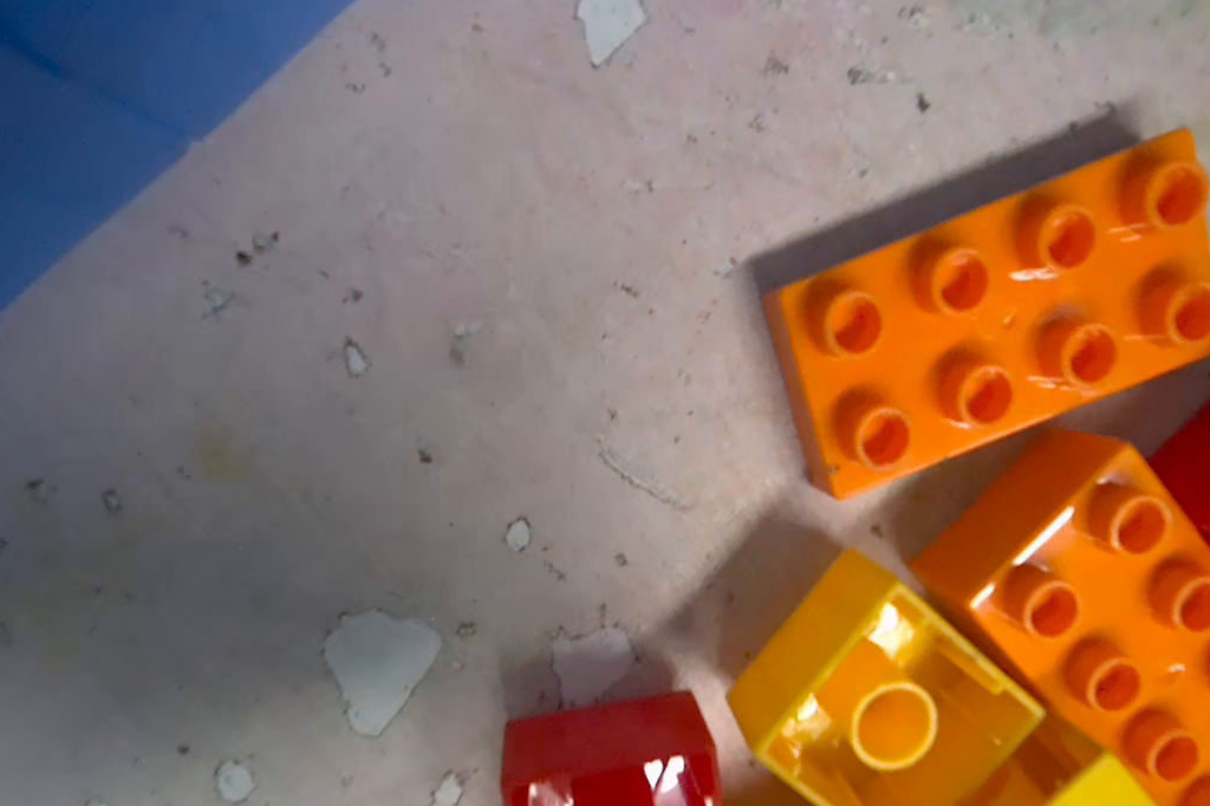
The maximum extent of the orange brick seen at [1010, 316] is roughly 6.5 centimeters.
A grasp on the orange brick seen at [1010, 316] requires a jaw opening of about 3.2 centimeters.
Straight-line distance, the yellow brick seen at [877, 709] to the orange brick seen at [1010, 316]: 5.8 centimeters.
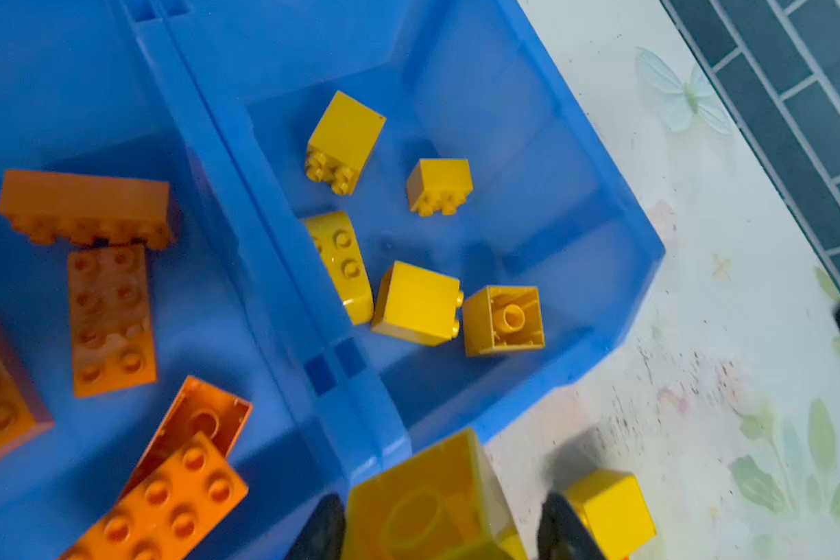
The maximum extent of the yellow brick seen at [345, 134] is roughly 4.7 centimeters.
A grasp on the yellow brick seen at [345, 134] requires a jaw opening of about 3.2 centimeters.
